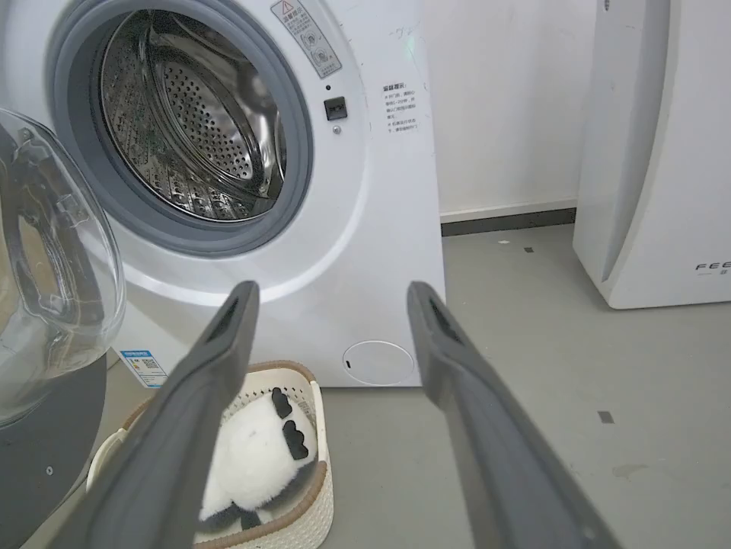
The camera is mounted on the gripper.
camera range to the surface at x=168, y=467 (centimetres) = 6
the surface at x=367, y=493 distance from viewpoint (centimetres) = 54
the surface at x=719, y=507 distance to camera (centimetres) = 46
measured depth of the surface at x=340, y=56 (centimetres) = 37
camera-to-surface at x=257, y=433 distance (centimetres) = 50
